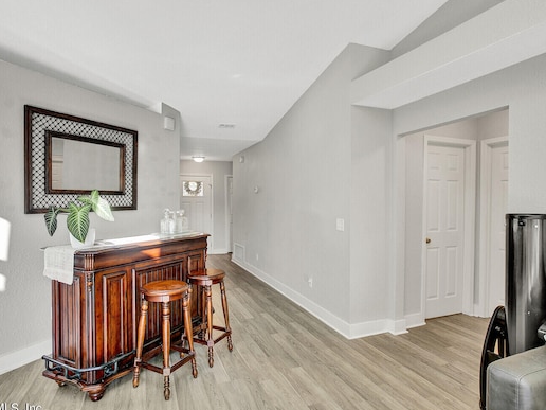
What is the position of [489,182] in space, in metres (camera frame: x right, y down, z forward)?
(2.46, -0.25, 3.83)

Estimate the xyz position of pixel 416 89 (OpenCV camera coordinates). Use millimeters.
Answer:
(1164, -937, 2721)

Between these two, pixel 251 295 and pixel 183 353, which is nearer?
pixel 183 353

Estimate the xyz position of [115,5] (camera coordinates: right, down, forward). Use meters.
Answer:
(-1.14, -1.44, 2.38)

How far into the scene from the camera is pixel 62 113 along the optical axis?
2844mm

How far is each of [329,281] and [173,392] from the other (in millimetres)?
1947

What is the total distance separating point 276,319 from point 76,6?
3.36m

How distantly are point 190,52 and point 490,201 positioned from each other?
3.61m

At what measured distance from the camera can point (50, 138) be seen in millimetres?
2755

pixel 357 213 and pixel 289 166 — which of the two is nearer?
pixel 357 213

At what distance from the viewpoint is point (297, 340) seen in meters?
3.20

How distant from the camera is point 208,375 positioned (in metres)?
2.53

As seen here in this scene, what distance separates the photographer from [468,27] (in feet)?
6.82

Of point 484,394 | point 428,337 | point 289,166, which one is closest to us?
point 484,394

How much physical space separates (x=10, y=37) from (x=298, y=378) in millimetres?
3332

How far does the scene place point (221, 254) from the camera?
7983 mm

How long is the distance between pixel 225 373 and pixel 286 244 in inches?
92.6

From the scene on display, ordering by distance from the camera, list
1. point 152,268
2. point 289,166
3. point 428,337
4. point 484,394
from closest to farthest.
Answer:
1. point 484,394
2. point 152,268
3. point 428,337
4. point 289,166

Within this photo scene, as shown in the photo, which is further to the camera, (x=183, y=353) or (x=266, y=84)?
(x=266, y=84)

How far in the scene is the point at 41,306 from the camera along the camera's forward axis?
2760 mm

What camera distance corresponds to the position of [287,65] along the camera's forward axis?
11.6 feet

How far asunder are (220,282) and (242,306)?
1373 mm

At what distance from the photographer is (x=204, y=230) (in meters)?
8.13
